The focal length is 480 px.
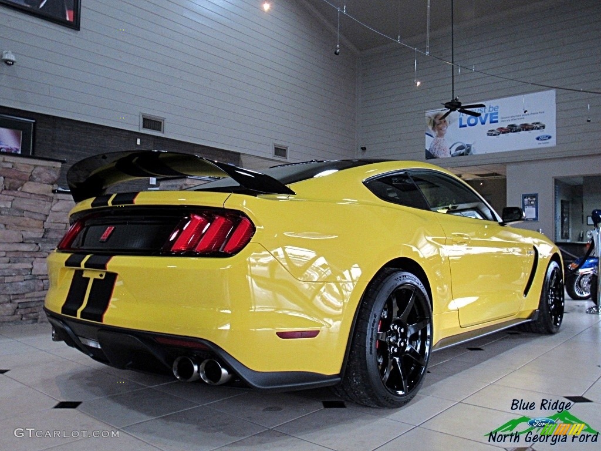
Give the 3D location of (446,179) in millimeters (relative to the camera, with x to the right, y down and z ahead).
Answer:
(815, -253, 2670)

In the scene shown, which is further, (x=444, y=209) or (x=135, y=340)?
(x=444, y=209)

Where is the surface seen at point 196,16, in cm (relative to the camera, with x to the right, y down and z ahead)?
(-214, -431, 988)

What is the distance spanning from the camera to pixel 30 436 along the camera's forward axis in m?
1.67

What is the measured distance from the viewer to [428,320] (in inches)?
83.7

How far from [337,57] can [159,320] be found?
13309 millimetres

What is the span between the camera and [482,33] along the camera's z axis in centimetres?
1238

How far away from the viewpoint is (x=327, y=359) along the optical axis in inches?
67.0

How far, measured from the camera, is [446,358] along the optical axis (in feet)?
9.64

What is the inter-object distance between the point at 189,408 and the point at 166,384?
1.24 ft

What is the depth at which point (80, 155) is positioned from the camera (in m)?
8.05

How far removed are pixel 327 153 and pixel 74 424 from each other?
11980 mm

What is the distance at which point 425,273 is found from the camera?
216 cm

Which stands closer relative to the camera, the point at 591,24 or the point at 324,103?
the point at 591,24

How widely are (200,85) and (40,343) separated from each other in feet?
25.2

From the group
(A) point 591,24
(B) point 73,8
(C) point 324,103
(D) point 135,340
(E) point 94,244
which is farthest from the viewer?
(C) point 324,103

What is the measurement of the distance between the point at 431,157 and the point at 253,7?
6.05 metres

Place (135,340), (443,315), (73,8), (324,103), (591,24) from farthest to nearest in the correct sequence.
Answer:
(324,103) > (591,24) > (73,8) > (443,315) > (135,340)

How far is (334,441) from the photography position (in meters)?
1.65

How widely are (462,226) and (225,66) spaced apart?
29.7ft

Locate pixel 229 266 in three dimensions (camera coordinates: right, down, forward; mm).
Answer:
(-219, 126, 1487)

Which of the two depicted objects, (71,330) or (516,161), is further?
(516,161)

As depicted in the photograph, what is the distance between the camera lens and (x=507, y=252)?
2904 mm
